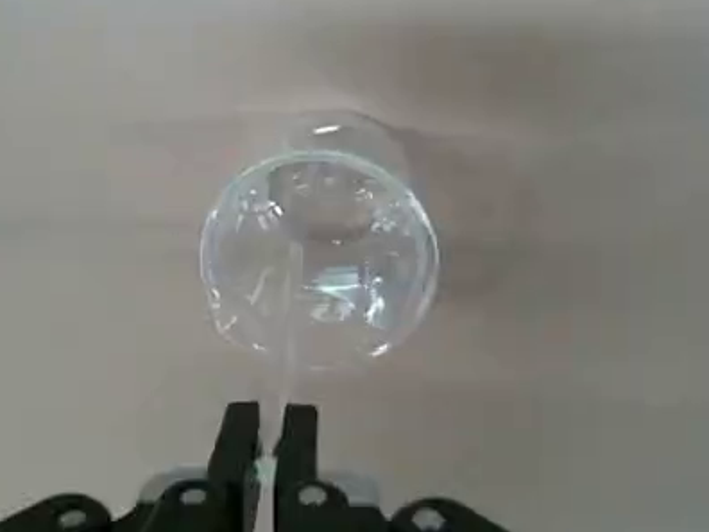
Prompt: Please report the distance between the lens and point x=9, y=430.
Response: 370 mm, roughly.

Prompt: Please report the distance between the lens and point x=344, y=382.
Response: 350 mm, roughly.

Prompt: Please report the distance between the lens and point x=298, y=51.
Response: 292 mm, roughly.

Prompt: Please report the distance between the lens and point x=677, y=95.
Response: 295 mm, roughly.

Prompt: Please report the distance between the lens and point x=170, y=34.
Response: 291 mm, roughly.

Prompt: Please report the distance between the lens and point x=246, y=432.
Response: 136 mm, roughly.

